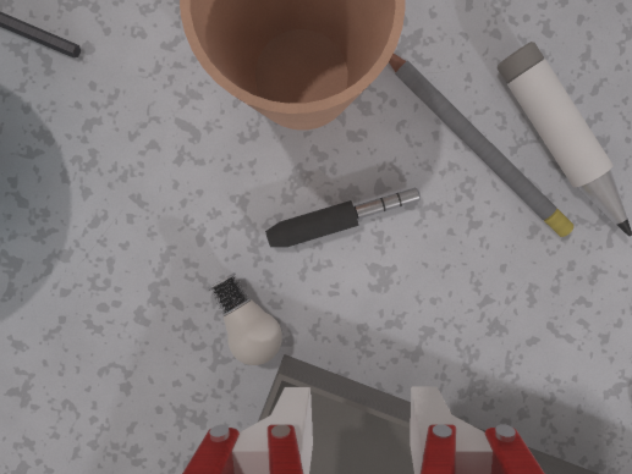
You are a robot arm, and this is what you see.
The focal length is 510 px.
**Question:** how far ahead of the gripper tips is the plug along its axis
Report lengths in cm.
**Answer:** 8.5 centimetres ahead.

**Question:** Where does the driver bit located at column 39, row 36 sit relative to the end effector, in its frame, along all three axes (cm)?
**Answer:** Estimate: 13.9 centimetres to the left, 11.3 centimetres up and 10.4 centimetres forward.

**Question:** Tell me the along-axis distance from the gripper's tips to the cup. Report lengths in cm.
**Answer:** Something like 9.7 centimetres.

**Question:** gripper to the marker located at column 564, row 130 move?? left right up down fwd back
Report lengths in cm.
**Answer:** The marker located at column 564, row 130 is 8.7 centimetres to the right, 7.4 centimetres up and 9.7 centimetres forward.

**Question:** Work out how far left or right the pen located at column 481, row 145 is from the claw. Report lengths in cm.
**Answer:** 5.4 centimetres to the right.

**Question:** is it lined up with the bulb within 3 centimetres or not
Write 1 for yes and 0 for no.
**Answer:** 0

